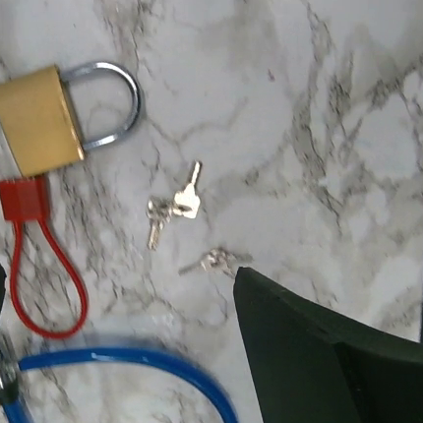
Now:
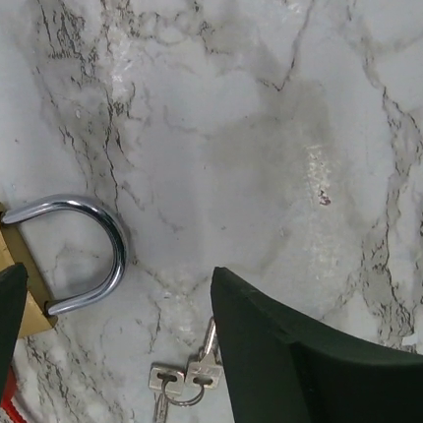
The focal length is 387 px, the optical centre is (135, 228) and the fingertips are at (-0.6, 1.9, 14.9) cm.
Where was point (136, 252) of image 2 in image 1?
[146, 109]
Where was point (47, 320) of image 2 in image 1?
[82, 152]
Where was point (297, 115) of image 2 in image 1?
[256, 18]
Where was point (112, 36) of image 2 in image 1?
out of view
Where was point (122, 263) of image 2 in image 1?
[137, 113]
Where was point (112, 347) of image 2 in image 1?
[123, 183]
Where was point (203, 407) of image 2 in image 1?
[183, 234]
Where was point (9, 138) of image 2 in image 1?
[69, 23]
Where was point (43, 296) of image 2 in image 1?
[79, 138]
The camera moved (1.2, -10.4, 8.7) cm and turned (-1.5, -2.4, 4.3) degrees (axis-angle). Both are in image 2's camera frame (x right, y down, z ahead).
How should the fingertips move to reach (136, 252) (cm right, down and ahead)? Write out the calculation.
In image 1: (146, 109)
Lens distortion: small
Without the rotation = (146, 109) rotated by (1.5, 2.4, -4.3) degrees = (153, 97)
Parallax in y = 97 - 252 = -155 px
Pixels from centre = 97 - 228 = -131 px
Depth = (focal length * move down - pixels from centre * move ahead) / parallax = (387 * (-10.4) - (-131) * 8.7) / (-155) = (-4024.8 - (-1139.7)) / (-155) = -2885.1 / (-155) = 18.6 cm
Right of the camera = (x - centre x) * depth / focal length = (136 - 135) * 18.6 / 387 = 0.0 cm
Down from the camera = (y - centre y) * depth / focal length = (252 - 228) * 18.6 / 387 = 1.2 cm
From the fingertips = (right, down, depth) - fingertips = (0.0, 1.2, 18.6) - (-0.6, 1.9, 14.9) = (0.6, -0.7, 3.7) cm
Would closing now pinch that exact spot? no
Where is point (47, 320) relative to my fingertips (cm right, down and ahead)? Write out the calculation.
In image 1: (82, 152)
Lens distortion: small
Without the rotation = (82, 152) rotated by (1.5, 2.4, -4.3) degrees = (92, 145)
Parallax in y = 145 - 320 = -175 px
Pixels from centre = 145 - 228 = -83 px
Depth = (focal length * move down - pixels from centre * move ahead) / parallax = (387 * (-10.4) - (-83) * 8.7) / (-175) = (-4024.8 - (-722.1)) / (-175) = -3302.7 / (-175) = 18.9 cm
Right of the camera = (x - centre x) * depth / focal length = (47 - 135) * 18.9 / 387 = -4.3 cm
Down from the camera = (y - centre y) * depth / focal length = (320 - 228) * 18.9 / 387 = 4.5 cm
From the fingertips = (right, down, depth) - fingertips = (-4.3, 4.5, 18.9) - (-0.6, 1.9, 14.9) = (-3.7, 2.6, 4.0) cm
Would closing now pinch that exact spot? no
